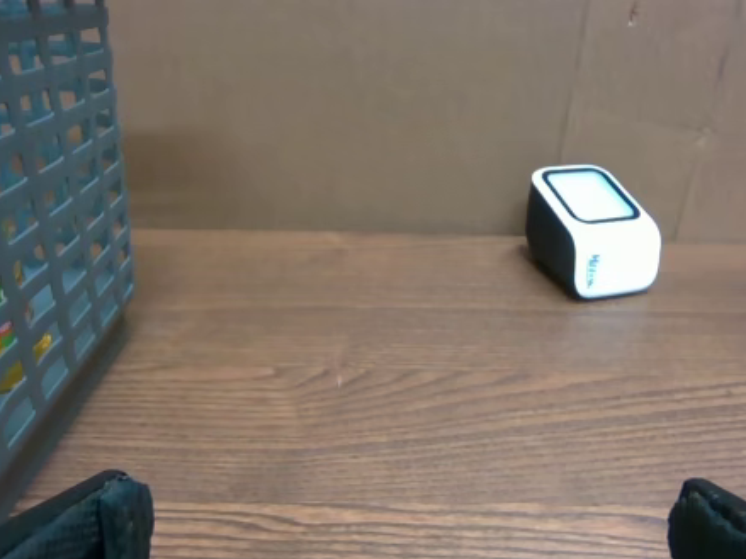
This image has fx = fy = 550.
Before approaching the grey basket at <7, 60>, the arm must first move 0.17 meters left and 0.06 meters up.
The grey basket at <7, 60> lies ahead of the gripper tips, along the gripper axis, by 0.19 meters.
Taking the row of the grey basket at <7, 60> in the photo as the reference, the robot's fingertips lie below it.
